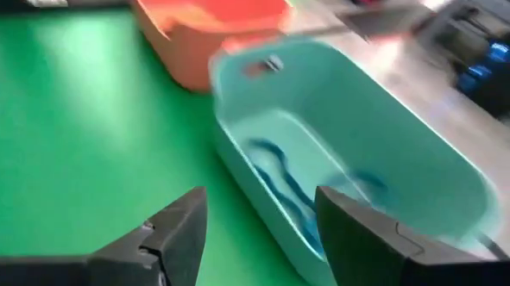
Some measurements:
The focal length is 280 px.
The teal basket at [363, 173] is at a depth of 0.37 meters.
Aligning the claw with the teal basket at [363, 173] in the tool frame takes 0.16 meters right and 0.10 meters down.
